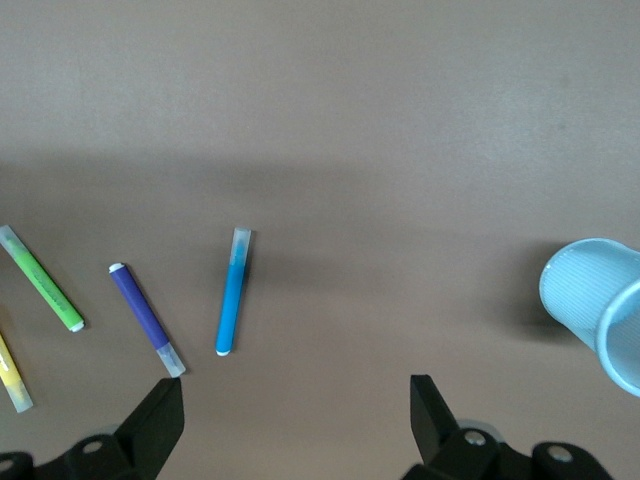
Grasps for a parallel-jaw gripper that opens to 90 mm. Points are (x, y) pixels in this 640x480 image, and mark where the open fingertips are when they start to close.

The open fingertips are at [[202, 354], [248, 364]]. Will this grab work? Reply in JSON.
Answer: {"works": false, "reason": "misses"}

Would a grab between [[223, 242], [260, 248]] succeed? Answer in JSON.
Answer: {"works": false, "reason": "off_balance"}

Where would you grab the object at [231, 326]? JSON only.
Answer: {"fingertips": [[215, 292], [251, 302]]}

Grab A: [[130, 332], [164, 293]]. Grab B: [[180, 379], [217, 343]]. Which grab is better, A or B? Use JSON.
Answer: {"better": "A", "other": "slips"}

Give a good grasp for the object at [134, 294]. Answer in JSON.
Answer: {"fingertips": [[136, 323], [162, 311]]}

